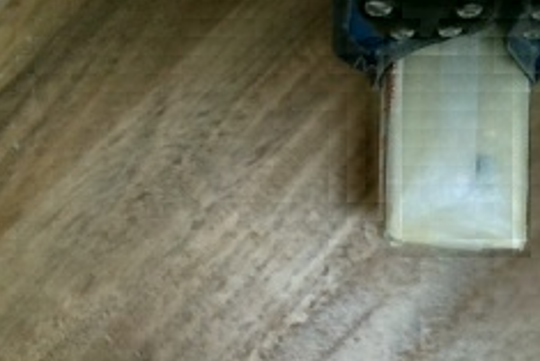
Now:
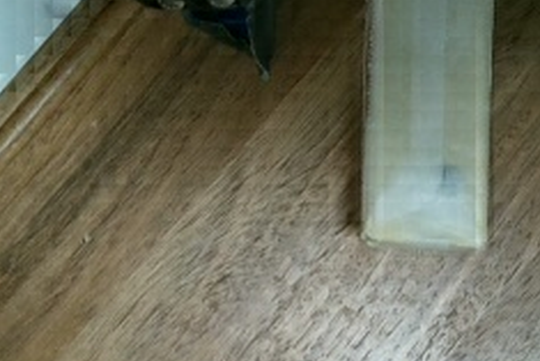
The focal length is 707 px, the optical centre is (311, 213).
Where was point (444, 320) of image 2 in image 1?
[340, 251]
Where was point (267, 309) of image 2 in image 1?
[181, 227]
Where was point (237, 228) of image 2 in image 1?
[159, 150]
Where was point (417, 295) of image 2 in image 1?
[318, 226]
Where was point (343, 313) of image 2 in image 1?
[250, 237]
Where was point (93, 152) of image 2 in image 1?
[27, 66]
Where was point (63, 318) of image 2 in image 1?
out of view
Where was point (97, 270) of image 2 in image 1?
[25, 177]
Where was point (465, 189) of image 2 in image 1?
moved
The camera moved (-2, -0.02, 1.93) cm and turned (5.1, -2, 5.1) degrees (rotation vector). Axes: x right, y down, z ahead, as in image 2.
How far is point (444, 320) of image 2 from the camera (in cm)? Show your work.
In image 1: (340, 251)
Lens distortion: small
Corrected for the turn = (340, 251) rotated by (-5.1, 2, -5.1) degrees = (371, 311)
Parallax in x = 371 − 444 = -73 px
Pixels from centre = 371 − 311 = 60 px
Depth = (focal length × move right − pixels from centre × move ahead) ÷ parallax = (707 × (-2) − 60 × 1.93) ÷ (-73) = (-1414 − 115.8) ÷ (-73) = -1529.8 ÷ (-73) = 21.0 cm
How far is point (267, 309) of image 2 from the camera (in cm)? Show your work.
In image 1: (181, 227)
Lens distortion: small
Corrected for the turn = (181, 227) rotated by (-5.1, 2, -5.1) degrees = (210, 300)
Parallax in x = 210 − 267 = -57 px
Pixels from centre = 210 − 311 = -101 px
Depth = (focal length × move right − pixels from centre × move ahead) ÷ parallax = (707 × (-2) − (-101) × 1.93) ÷ (-57) = (-1414 − (-194.93)) ÷ (-57) = -1219.07 ÷ (-57) = 21.4 cm
